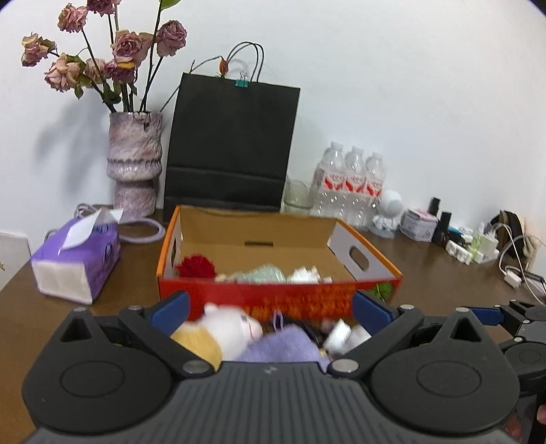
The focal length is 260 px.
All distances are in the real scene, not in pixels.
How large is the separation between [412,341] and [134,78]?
20.51 inches

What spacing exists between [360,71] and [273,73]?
23.5 centimetres

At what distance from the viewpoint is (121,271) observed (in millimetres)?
346

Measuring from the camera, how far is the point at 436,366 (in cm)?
5.1

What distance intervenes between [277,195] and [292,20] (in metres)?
0.457

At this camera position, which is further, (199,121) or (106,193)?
(106,193)

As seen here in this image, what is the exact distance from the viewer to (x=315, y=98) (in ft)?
1.891

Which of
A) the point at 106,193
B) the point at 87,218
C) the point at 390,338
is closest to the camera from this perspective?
the point at 390,338

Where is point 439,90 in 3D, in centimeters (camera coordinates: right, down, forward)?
(53.7, -44.5, 59.8)

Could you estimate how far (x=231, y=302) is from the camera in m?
0.276

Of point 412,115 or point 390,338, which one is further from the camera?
point 412,115

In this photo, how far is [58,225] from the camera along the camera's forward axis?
1.891ft

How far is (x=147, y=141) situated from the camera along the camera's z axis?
18.10 inches

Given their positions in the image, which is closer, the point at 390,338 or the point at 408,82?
the point at 390,338

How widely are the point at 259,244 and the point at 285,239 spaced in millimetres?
53

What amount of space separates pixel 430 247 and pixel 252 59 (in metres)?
0.722

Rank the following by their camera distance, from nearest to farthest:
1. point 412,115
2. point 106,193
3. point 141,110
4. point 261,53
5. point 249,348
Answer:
point 249,348
point 141,110
point 261,53
point 106,193
point 412,115

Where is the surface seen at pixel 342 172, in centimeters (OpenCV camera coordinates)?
(17.8, -14.5, 62.0)

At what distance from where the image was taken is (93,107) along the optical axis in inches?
19.20

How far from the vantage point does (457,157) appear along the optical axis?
2.310ft

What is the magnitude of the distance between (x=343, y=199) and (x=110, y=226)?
0.538m

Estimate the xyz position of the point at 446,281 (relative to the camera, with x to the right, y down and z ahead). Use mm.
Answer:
(411, 120, 489)

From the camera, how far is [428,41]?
524 millimetres
